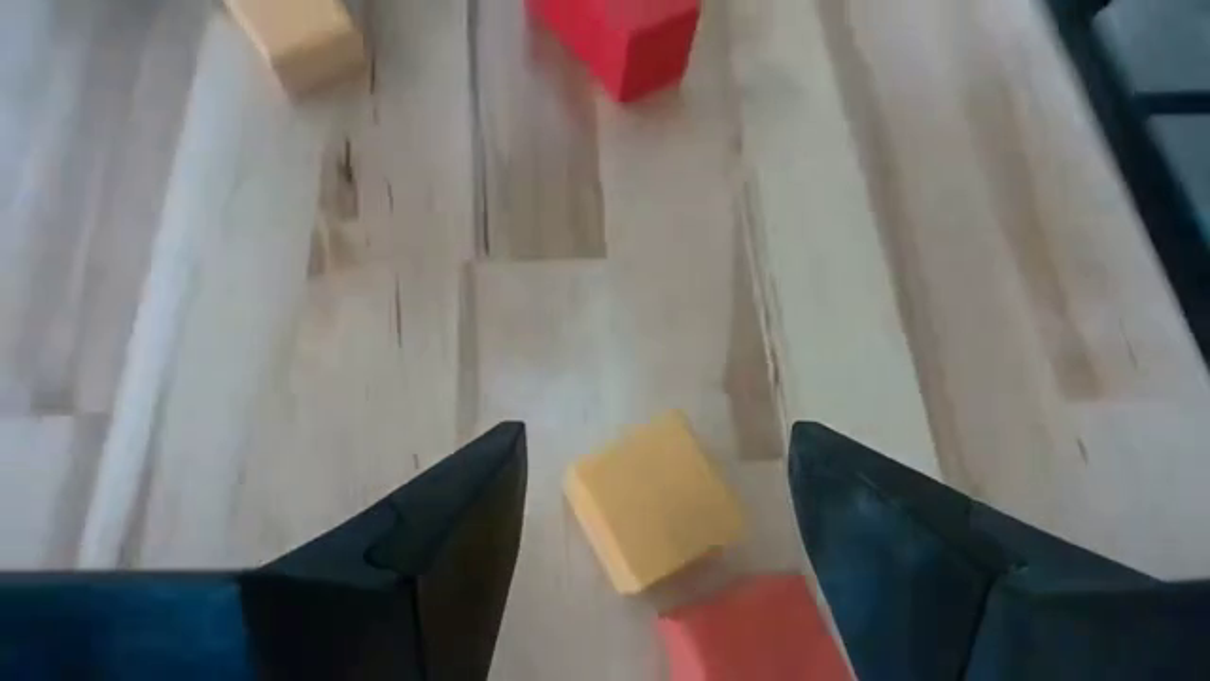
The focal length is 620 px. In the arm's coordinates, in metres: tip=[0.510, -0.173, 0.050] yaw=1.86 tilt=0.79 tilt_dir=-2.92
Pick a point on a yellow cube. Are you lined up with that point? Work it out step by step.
Yellow cube: pixel (651, 502)
Going straight down, the gripper lands at: (646, 488)
Gap right in the picture ~ 0.001 m
Gap up in the picture ~ -0.003 m
Picture right, in the arm's axes = (cos(yaw), sin(yaw)) = (cos(1.86), sin(1.86)) = (-0.285, 0.958)
Picture up, in the arm's axes = (-sin(yaw), cos(yaw)) = (-0.958, -0.285)
Move = gap right * picture right + gap up * picture up = 0.001 * (-0.285, 0.958) + (-0.003) * (-0.958, -0.285) = (0.003, 0.002) m
Target = tip + move = (0.510, -0.173) + (0.003, 0.002) = (0.513, -0.171) m
Length of the move = sqrt(0.003**2 + 0.002**2) = 0.004 m
Lined up (within 0.02 m)? 0.004 < 0.02, so yes
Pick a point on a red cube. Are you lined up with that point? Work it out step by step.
Red cube: pixel (759, 634)
Going straight down, the gripper lands at: (646, 488)
Gap right in the picture ~ 0.020 m
Gap up in the picture ~ -0.030 m
Picture right, in the arm's axes = (cos(yaw), sin(yaw)) = (cos(1.86), sin(1.86)) = (-0.285, 0.958)
Picture up, in the arm's axes = (-sin(yaw), cos(yaw)) = (-0.958, -0.285)
Move = gap right * picture right + gap up * picture up = 0.020 * (-0.285, 0.958) + (-0.030) * (-0.958, -0.285) = (0.023, 0.028) m
Target = tip + move = (0.510, -0.173) + (0.023, 0.028) = (0.533, -0.145) m
Length of the move = sqrt(0.023**2 + 0.028**2) = 0.036 m
Lined up (within 0.02 m)? 0.036 >= 0.02, so no
